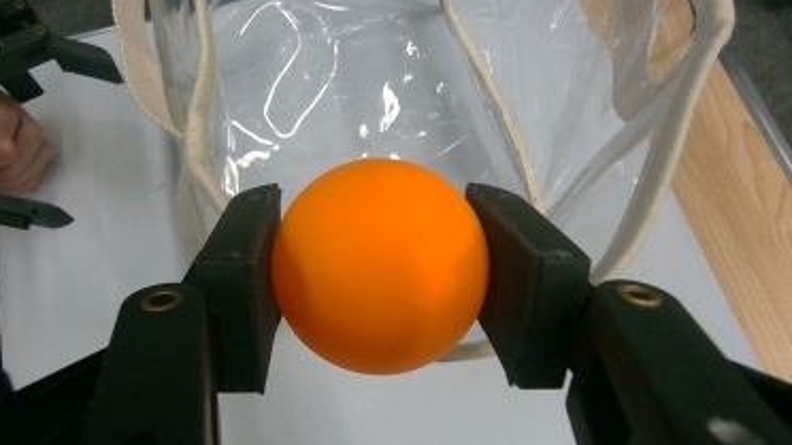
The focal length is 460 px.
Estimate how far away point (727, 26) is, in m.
0.135
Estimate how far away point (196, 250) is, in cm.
33.9
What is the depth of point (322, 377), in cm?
31.1
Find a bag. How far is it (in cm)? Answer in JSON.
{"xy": [518, 81], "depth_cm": 35.9}
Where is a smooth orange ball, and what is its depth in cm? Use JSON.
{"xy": [380, 252], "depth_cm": 8.5}
